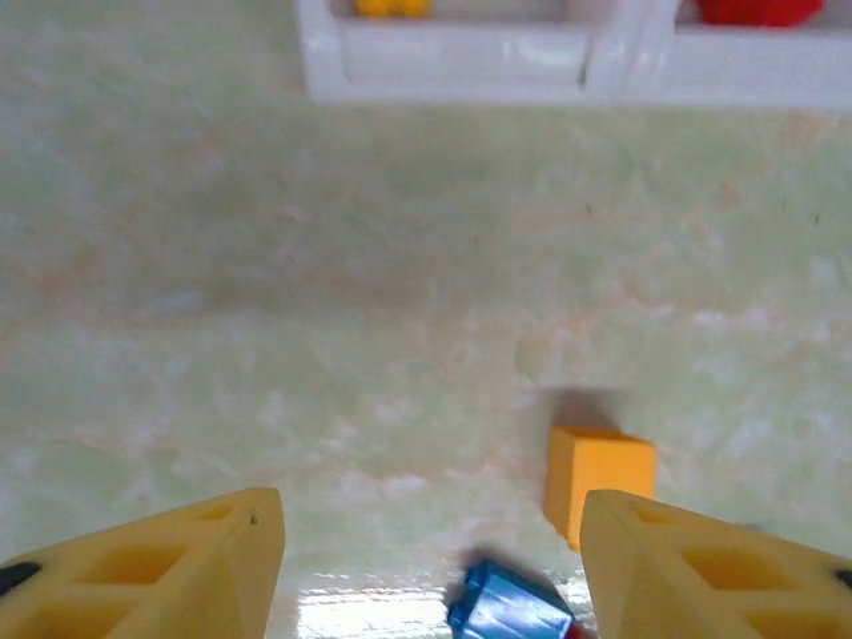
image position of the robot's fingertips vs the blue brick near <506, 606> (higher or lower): higher
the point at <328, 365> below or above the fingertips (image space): above
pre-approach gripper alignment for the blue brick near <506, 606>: 0.030 m to the right; 0.126 m down
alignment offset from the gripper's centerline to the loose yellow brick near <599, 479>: 0.062 m to the right; 0.075 m down
